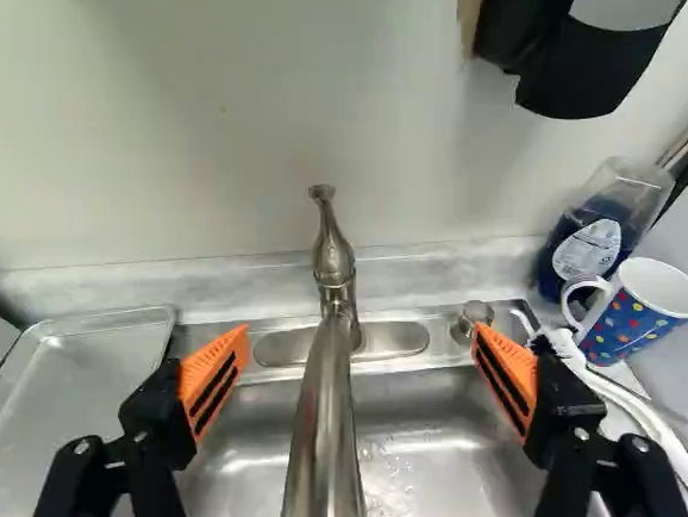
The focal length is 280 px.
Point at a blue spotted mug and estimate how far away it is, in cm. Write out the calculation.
Pixel: (649, 298)
Edges: (617, 272), (651, 341)
Apparent span = √((651 − 617)² + (341 − 272)²) = 77 px
Actual span ≈ 9.1 cm
Distance = focal length × actual span / apparent span = 280 × 9.1 / 77 = 33.1 cm
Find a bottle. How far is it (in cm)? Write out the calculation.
Pixel: (617, 205)
Edges: (547, 298), (646, 165)
Apparent span = √((646 − 547)² + (298 − 165)²) = 166 px
Actual span ≈ 20.6 cm
Distance = focal length × actual span / apparent span = 280 × 20.6 / 166 = 34.7 cm
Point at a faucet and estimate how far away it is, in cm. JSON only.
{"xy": [324, 498], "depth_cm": 15.6}
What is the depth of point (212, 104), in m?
0.277
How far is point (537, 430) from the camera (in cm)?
11.5
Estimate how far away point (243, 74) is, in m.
0.262
